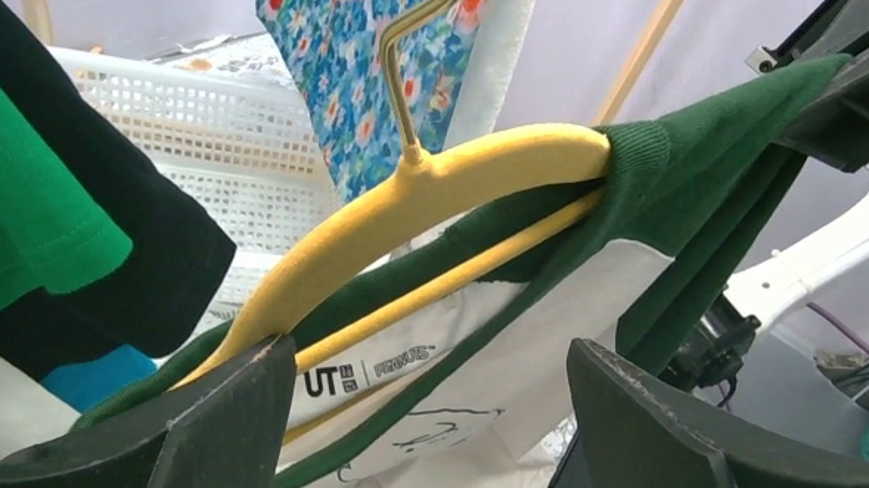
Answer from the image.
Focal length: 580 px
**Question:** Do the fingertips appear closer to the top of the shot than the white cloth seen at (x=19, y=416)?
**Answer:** Yes.

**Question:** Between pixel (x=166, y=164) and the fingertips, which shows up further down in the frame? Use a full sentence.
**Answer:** In the frame, the fingertips appear further down.

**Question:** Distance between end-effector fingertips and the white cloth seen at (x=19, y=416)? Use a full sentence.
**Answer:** Right now, the white cloth seen at (x=19, y=416) is 23 centimeters from the gripper tips.

